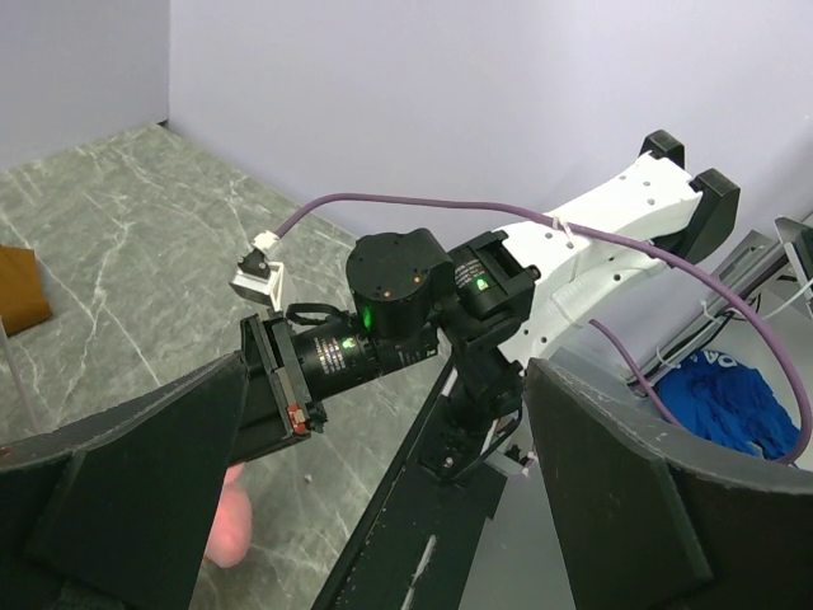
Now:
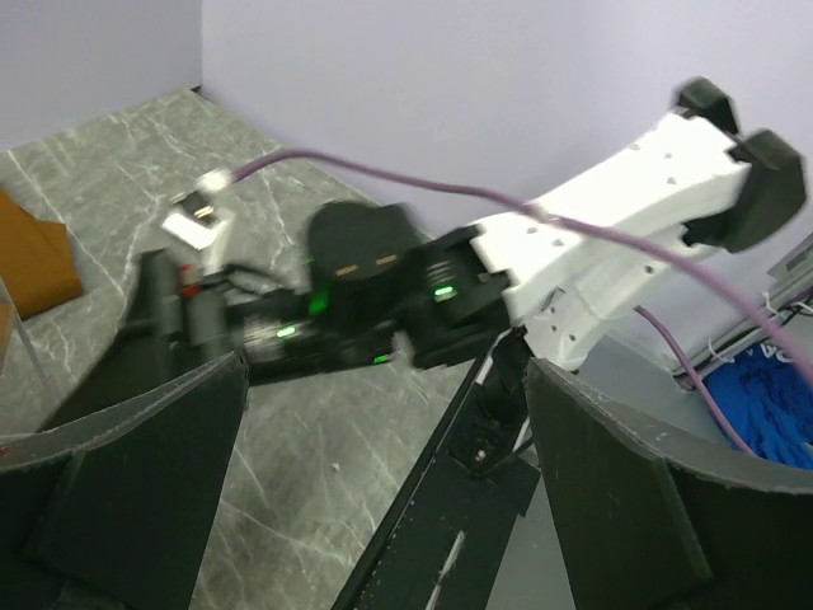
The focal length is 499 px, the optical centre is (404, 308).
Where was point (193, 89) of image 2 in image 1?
[160, 123]
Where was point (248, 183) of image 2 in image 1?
[216, 211]
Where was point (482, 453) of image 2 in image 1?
[450, 460]
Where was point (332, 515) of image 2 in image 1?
[305, 524]
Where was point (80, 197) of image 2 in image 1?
[48, 225]
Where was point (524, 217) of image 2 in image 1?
moved
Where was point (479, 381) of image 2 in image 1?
[445, 393]
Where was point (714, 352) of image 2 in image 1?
[662, 359]
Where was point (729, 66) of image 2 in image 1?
[654, 99]
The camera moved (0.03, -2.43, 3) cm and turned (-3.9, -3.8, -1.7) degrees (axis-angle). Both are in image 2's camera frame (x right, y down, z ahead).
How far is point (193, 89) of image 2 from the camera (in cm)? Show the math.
Same point in image 1: (160, 123)
Lens distortion: small
With the camera's turn undone = (160, 123) rotated by (3.9, 3.8, 1.7) degrees = (200, 83)
Shift in x = 200 - 193 = 7 px, too small to triangulate
Depth by eye: about 93.5 cm
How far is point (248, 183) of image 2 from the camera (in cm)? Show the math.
Same point in image 1: (216, 211)
Lens distortion: small
With the camera's turn undone = (216, 211) rotated by (3.9, 3.8, 1.7) degrees = (254, 173)
Shift in y = 173 - 183 = -10 px
Pixels from centre = 173 - 308 = -135 px
Depth = (focal length * move down - pixels from centre * move ahead) / shift = (499 * (-2.43) - (-135) * 3) / (-10) = (-1212.57 - (-405)) / (-10) = -807.57 / (-10) = 80.8 cm
